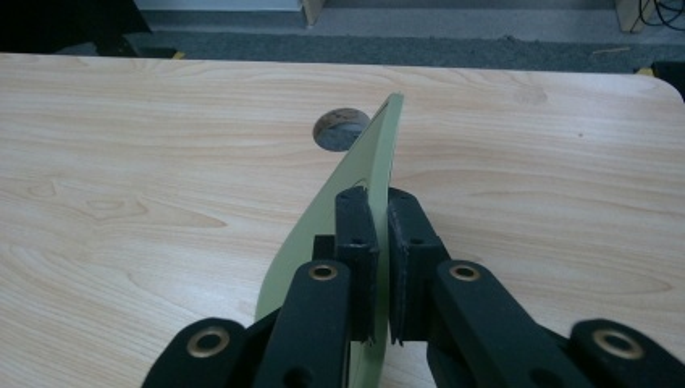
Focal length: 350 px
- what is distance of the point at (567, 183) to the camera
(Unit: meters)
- 0.236 m.
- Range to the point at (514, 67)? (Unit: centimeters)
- 119.1 cm.
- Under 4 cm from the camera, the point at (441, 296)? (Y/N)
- N.
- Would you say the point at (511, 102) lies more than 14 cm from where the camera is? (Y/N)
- Y.
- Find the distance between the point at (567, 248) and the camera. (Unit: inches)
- 8.3 in.
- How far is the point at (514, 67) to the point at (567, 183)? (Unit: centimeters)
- 113.5 cm.
